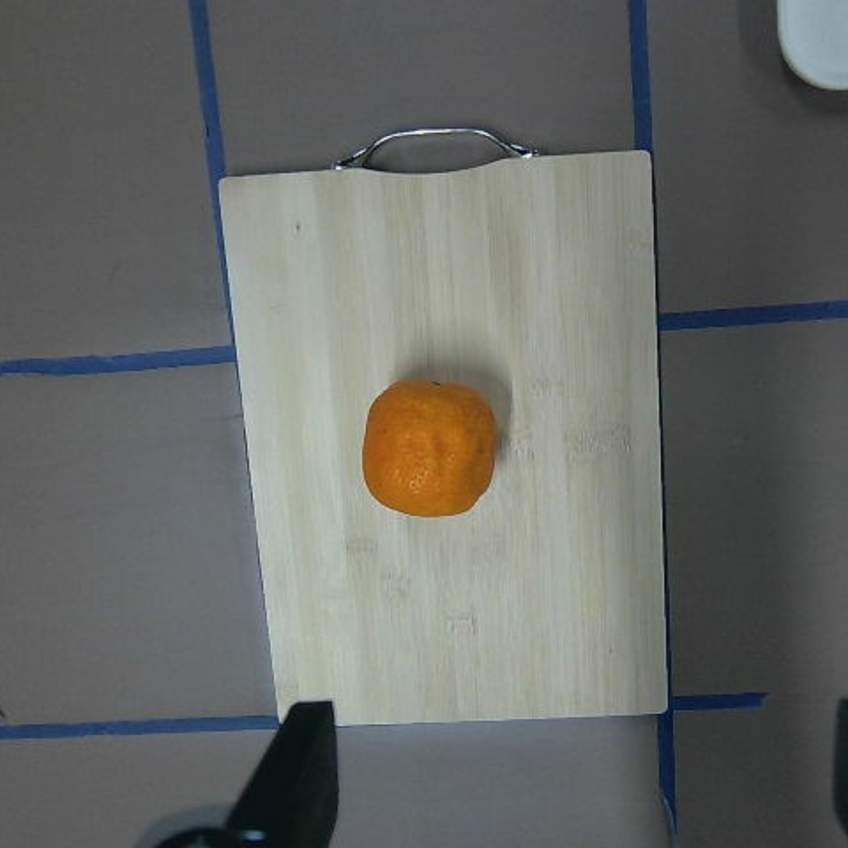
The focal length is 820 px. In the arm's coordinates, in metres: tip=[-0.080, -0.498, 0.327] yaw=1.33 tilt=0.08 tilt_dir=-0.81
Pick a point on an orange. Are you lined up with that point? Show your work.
Orange: at (431, 449)
Where the gripper would land: (559, 432)
Offset right in the picture ≈ -0.065 m
Offset up in the picture ≈ 0.004 m
Picture right, in the arm's axes = (cos(yaw), sin(yaw)) = (cos(1.33), sin(1.33)) = (0.238, 0.971)
Picture up, in the arm's axes = (-sin(yaw), cos(yaw)) = (-0.971, 0.238)
Move = offset right * picture right + offset up * picture up = -0.065 * (0.238, 0.971) + 0.004 * (-0.971, 0.238) = (-0.019, -0.062) m
Target = tip + move = (-0.080, -0.498) + (-0.019, -0.062) = (-0.099, -0.560) m
Length of the move = sqrt((-0.019)^2 + (-0.062)^2) = 0.065 m
Lined up (within 0.02 m)? 0.065 >= 0.02, so no
